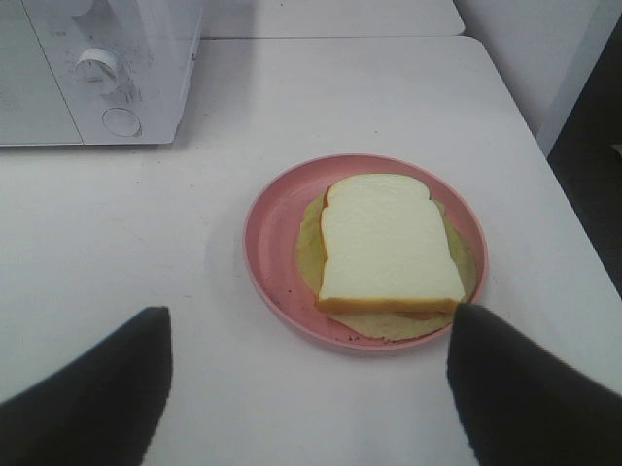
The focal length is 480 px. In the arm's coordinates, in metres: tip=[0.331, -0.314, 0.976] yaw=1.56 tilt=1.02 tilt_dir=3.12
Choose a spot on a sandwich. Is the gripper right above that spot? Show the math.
Sandwich: pixel (389, 244)
Spot straight below the gripper: below the image
Gap right in the image ≈ 0.070 m
Gap up in the image ≈ 0.166 m
Image right, in the arm's axes = (cos(yaw), sin(yaw)) = (cos(1.56), sin(1.56)) = (0.011, 1.000)
Image up, in the arm's axes = (-sin(yaw), cos(yaw)) = (-1.000, 0.011)
Move = gap right × image right + gap up × image up = 0.070 × (0.011, 1.000) + 0.166 × (-1.000, 0.011) = (-0.165, 0.072) m
Goal = tip + move = (0.331, -0.314) + (-0.165, 0.072) = (0.166, -0.242) m
Distance to move = √((-0.165)² + 0.072²) = 0.180 m
Lined up (within 0.02 m)? 0.180 ≥ 0.02, so no
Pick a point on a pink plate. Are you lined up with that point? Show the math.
Pink plate: pixel (268, 234)
Spot straight below the gripper: below the image
Gap right in the image ≈ -0.029 m
Gap up in the image ≈ 0.207 m
Image right, in the arm's axes = (cos(yaw), sin(yaw)) = (cos(1.56), sin(1.56)) = (0.011, 1.000)
Image up, in the arm's axes = (-sin(yaw), cos(yaw)) = (-1.000, 0.011)
Move = gap right × image right + gap up × image up = -0.029 × (0.011, 1.000) + 0.207 × (-1.000, 0.011) = (-0.207, -0.027) m
Goal = tip + move = (0.331, -0.314) + (-0.207, -0.027) = (0.124, -0.341) m
Distance to move = √((-0.207)² + (-0.027)²) = 0.209 m
Lined up (within 0.02 m)? 0.209 ≥ 0.02, so no
